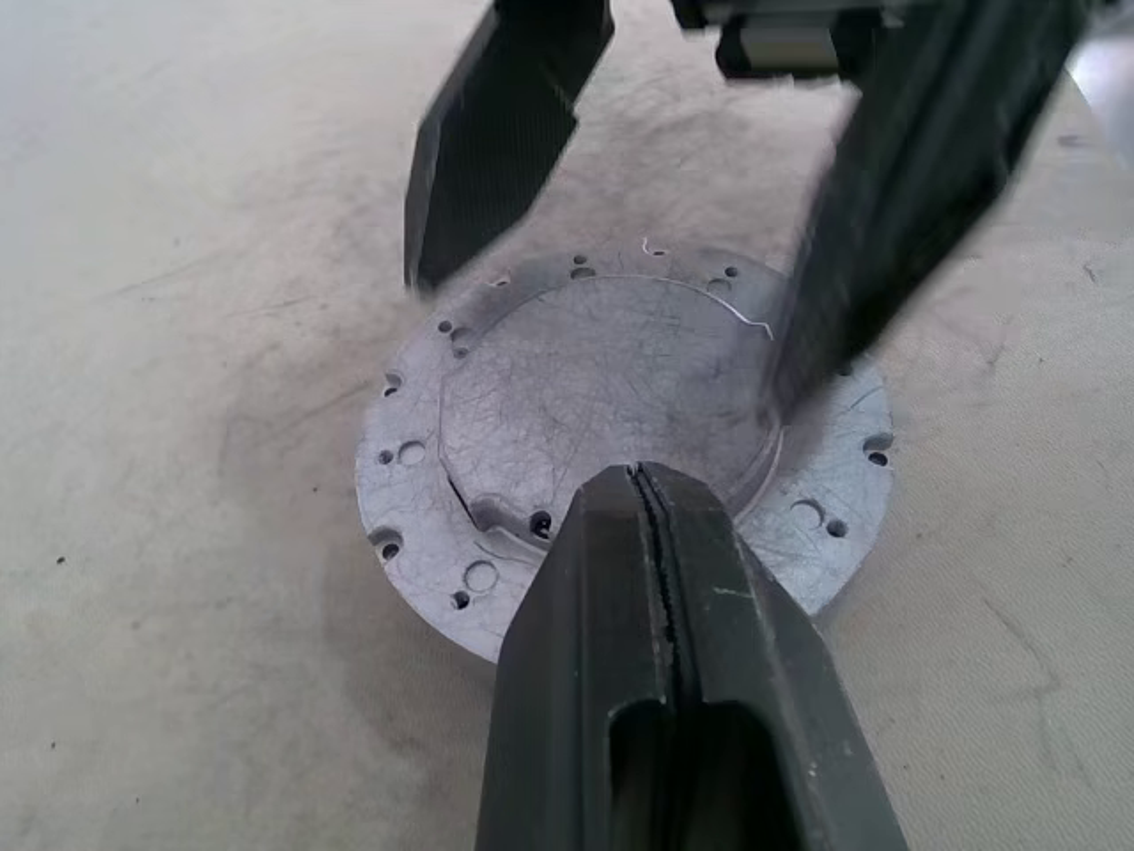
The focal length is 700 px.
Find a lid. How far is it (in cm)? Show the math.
Pixel: (621, 444)
Endpoints: (356, 481), (889, 404)
Size in pixels = sqrt((889 - 356)^2 + (481 - 404)^2) = 539 px
Real size ≈ 9.5 cm
Depth = focal length * real size / size in pixels = 700 * 9.5 / 539 = 12.3 cm
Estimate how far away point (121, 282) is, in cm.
18.3
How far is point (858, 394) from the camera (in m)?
0.12
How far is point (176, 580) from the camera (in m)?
0.13
